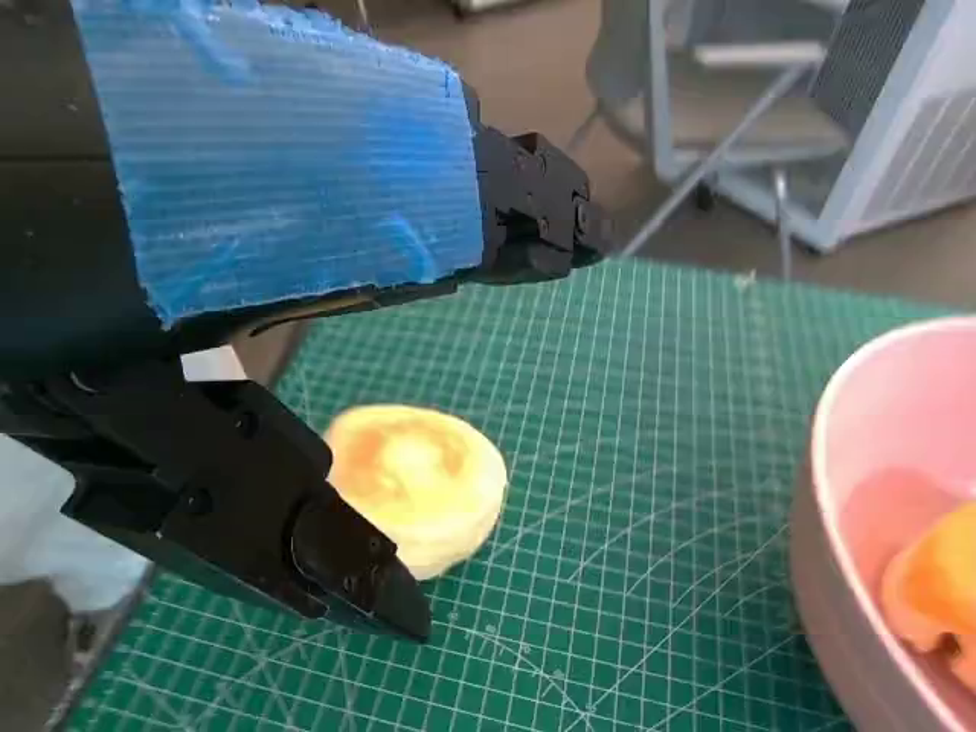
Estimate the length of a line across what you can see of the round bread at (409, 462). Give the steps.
Real size: about 7.4 cm
Opposite edges: (358, 406), (483, 542)
Size in pixels = sqrt((483 - 358)^2 + (542 - 406)^2) = 185 px
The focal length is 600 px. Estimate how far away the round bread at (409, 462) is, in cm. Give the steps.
Distance from the camera = focal length * real size / size in pixels = 600 * 7.4 / 185 = 24.0 cm
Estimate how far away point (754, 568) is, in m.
0.253
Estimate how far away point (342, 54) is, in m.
0.063
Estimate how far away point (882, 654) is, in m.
0.147
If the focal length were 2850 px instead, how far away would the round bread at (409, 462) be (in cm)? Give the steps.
Distance from the camera = focal length * real size / size in pixels = 2850 * 7.4 / 185 = 114.0 cm
